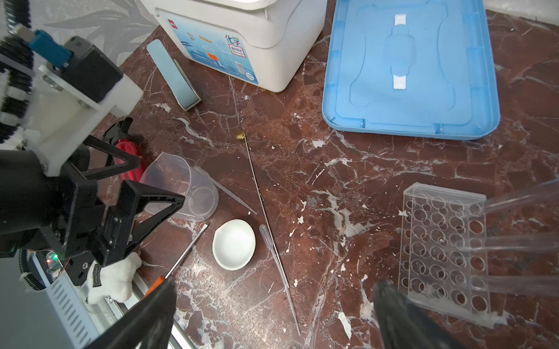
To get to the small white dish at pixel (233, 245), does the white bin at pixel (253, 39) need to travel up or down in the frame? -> Down
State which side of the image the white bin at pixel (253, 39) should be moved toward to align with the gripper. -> Right
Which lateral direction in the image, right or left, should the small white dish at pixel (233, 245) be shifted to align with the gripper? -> Right
